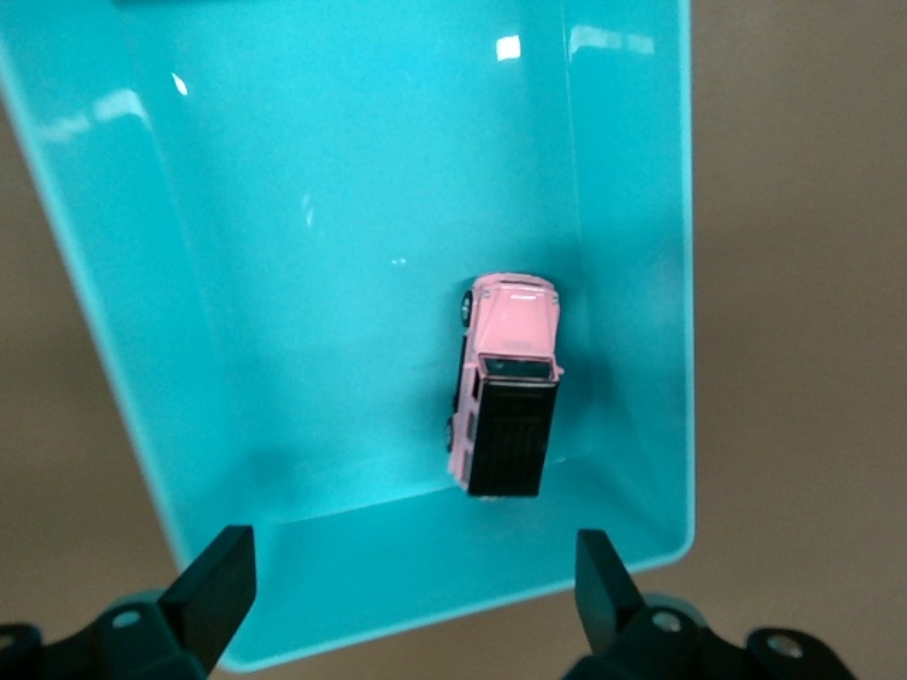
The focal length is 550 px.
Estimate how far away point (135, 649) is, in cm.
9.7
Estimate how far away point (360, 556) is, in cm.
31.7
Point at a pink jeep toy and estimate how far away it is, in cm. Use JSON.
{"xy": [499, 425], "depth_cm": 30.0}
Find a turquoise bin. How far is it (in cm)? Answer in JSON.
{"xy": [281, 183], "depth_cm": 28.8}
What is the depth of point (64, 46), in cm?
21.2
